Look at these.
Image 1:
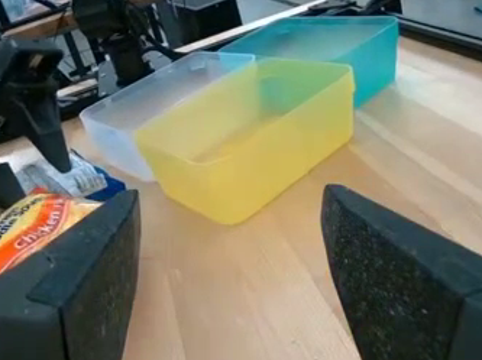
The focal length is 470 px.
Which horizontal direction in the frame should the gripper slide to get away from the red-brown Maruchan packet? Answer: right
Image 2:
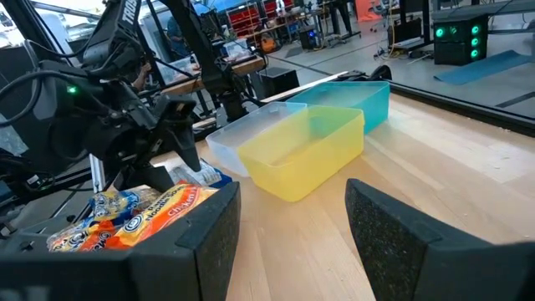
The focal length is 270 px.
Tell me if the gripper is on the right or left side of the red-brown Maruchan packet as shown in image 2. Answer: right
